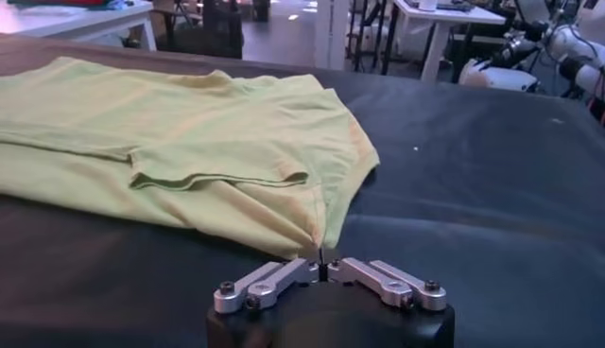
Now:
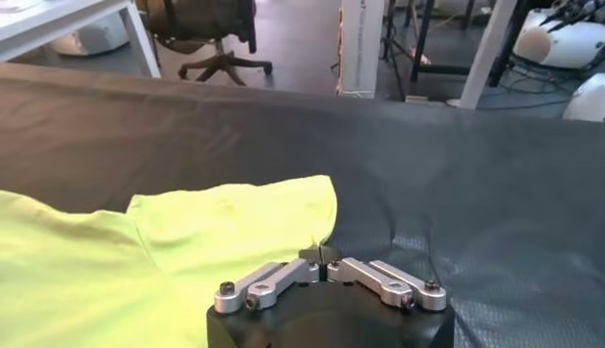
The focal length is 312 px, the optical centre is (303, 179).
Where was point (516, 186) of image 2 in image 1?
[401, 102]
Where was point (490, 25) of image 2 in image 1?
[428, 56]
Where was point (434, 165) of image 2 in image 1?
[359, 93]
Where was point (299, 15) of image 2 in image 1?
[280, 52]
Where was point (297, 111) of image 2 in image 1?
[281, 71]
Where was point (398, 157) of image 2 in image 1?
[339, 90]
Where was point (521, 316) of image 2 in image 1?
[388, 137]
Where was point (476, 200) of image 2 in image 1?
[378, 105]
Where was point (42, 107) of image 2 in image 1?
[111, 62]
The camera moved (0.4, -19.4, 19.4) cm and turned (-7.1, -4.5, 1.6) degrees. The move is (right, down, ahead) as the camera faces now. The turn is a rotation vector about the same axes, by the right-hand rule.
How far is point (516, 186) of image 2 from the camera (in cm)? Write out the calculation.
Match in image 1: (401, 102)
Lens distortion: small
Without the rotation = (401, 102) rotated by (7.1, 4.5, -1.6) degrees = (430, 53)
Shift in y = 53 - 186 = -133 px
Pixels from centre = 53 - 179 = -126 px
Depth = (focal length * move down - pixels from centre * move ahead) / shift = (312 * (-19.4) - (-126) * 19.4) / (-133) = (-6052.8 - (-2444.4)) / (-133) = -3608.4 / (-133) = 27.1 cm
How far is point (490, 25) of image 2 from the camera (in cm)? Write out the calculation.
Match in image 1: (428, 56)
Lens distortion: small
Without the rotation = (428, 56) rotated by (7.1, 4.5, -1.6) degrees = (462, -1)
Shift in x = 462 - 490 = -28 px
Pixels from centre = 462 - 303 = 159 px
Depth = (focal length * move right - pixels from centre * move ahead) / shift = (312 * 0.4 - 159 * 19.4) / (-28) = (124.8 - 3084.6) / (-28) = -2959.8 / (-28) = 105.7 cm
